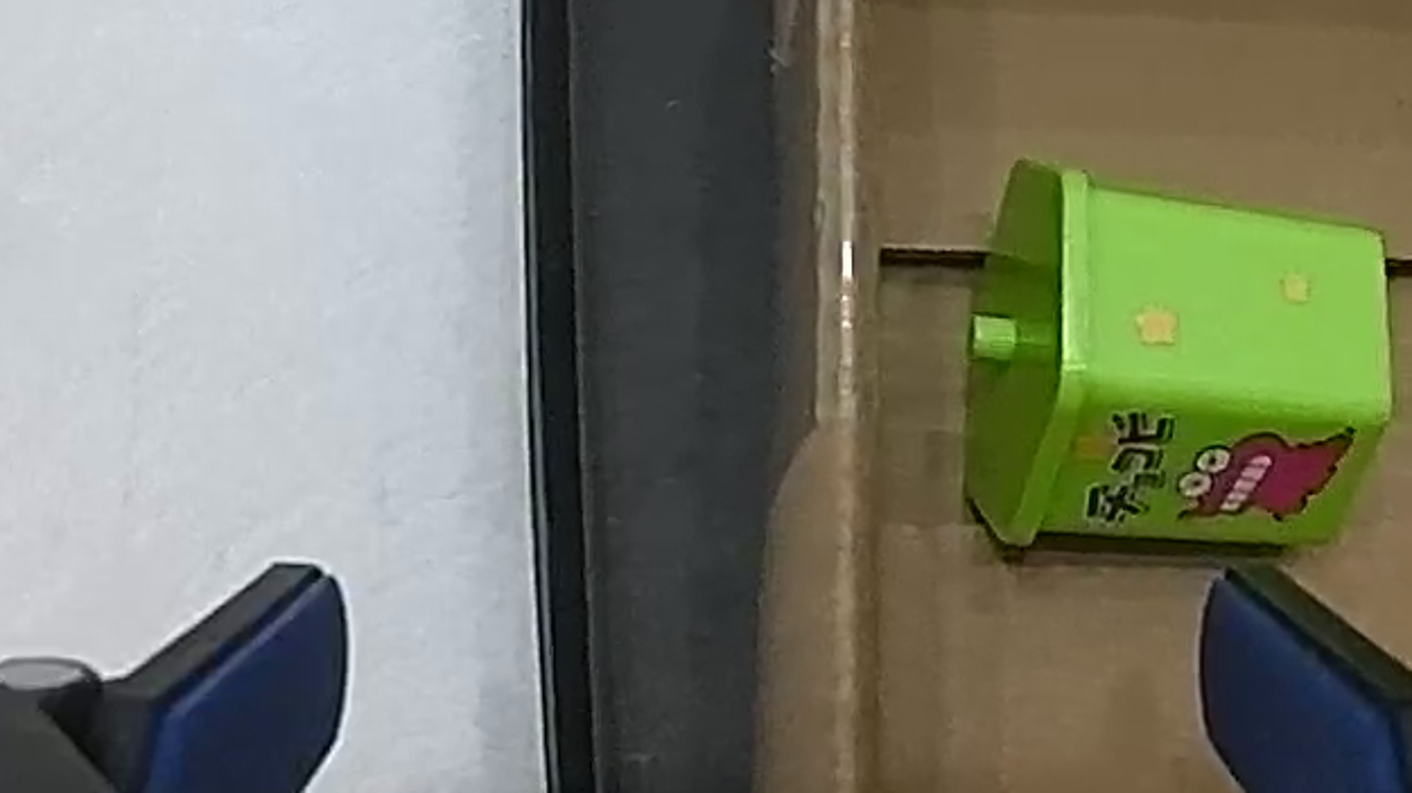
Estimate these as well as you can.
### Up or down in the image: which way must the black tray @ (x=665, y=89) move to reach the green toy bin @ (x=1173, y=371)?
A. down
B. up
A

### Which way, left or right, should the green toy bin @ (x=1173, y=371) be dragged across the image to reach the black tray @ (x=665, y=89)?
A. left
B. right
A

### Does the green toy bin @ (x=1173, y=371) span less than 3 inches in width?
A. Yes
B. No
A

